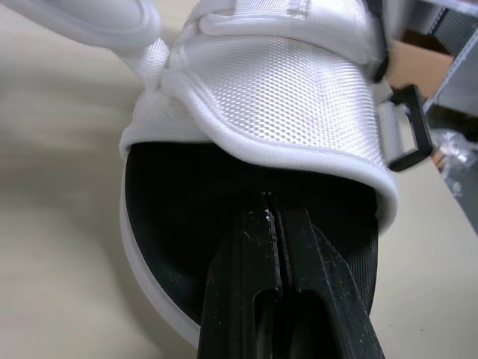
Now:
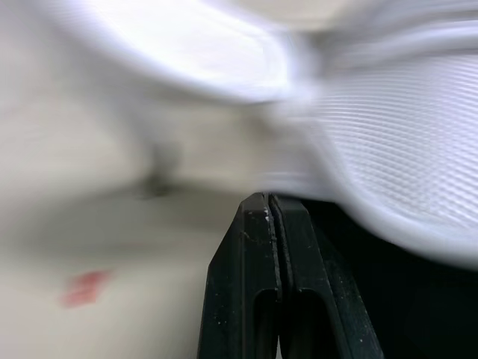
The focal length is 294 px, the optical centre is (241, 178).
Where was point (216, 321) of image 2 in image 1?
on the gripper
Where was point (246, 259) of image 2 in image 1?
on the gripper
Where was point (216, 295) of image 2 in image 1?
on the gripper
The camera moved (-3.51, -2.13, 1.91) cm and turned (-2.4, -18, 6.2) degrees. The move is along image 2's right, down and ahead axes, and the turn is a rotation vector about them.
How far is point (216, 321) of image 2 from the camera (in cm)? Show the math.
Same point in image 1: it moves with the camera, so can't triangulate
Estimated depth: about 5.3 cm
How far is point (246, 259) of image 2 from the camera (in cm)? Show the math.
Same point in image 1: it moves with the camera, so can't triangulate
Estimated depth: about 6.0 cm
